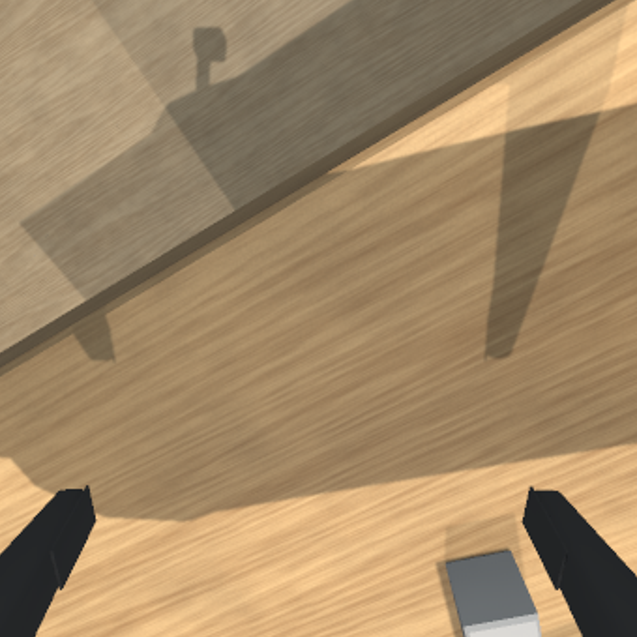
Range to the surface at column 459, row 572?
17.5 centimetres.

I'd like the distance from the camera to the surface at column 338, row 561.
17.9 centimetres.

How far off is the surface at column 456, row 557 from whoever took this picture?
18.0 centimetres.

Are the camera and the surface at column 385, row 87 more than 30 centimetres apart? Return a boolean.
True

